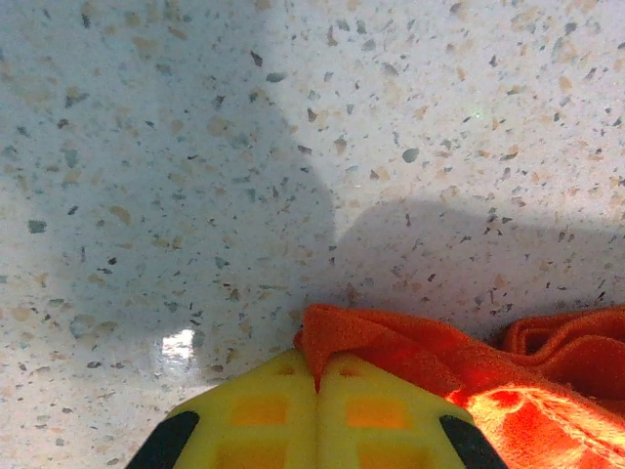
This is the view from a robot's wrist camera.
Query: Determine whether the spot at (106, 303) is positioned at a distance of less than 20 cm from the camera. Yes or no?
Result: Yes.
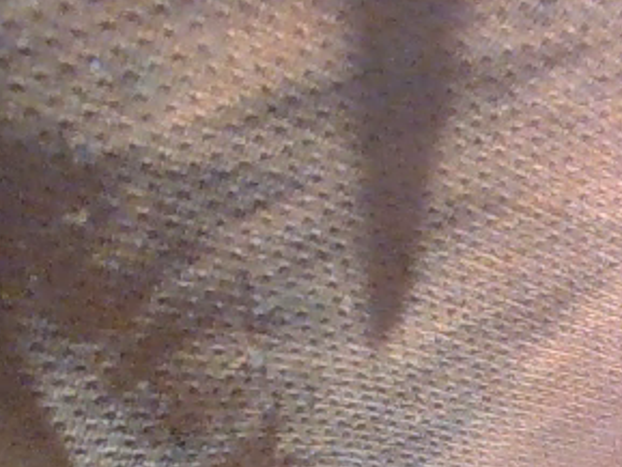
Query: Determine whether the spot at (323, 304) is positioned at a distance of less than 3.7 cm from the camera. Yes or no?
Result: No.
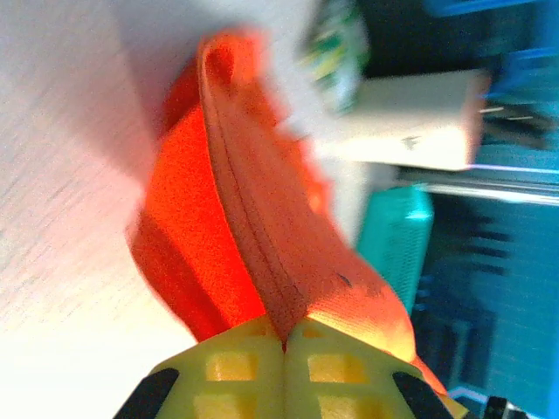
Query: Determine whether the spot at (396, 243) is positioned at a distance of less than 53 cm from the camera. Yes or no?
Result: No.
